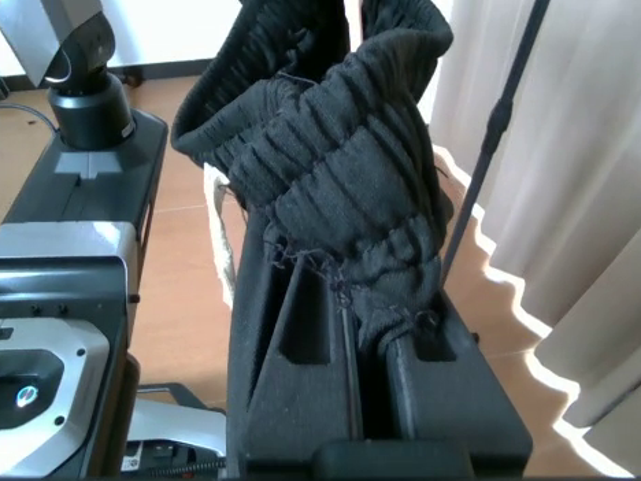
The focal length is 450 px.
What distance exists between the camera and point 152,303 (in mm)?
1352

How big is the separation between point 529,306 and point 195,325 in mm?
1011

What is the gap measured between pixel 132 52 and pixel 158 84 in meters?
0.185

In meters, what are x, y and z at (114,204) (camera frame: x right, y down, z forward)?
(-0.233, -0.040, 0.495)

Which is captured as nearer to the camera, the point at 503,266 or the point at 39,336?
the point at 39,336

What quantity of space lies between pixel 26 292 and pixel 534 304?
50.68 inches

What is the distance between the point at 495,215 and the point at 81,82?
48.81 inches

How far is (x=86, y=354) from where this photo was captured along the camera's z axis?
387 millimetres

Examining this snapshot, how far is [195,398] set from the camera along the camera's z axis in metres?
0.972

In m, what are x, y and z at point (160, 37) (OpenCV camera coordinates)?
(-0.792, -1.007, 2.173)

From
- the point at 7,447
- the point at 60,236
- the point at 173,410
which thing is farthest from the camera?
the point at 173,410

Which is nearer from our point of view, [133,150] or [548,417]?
[133,150]

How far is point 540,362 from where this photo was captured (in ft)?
4.174

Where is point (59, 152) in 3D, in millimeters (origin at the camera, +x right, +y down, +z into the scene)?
(-318, -107, 533)

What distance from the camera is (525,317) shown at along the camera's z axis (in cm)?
135.6

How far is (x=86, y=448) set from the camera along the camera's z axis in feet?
1.169

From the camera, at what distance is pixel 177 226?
5.165 feet

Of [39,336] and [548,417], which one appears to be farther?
[548,417]

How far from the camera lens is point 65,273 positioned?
0.440 meters

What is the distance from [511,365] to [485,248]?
418 millimetres

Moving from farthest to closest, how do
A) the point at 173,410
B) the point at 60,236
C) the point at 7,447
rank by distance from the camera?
1. the point at 173,410
2. the point at 60,236
3. the point at 7,447

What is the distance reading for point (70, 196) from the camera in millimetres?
498

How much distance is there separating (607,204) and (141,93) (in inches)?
81.81
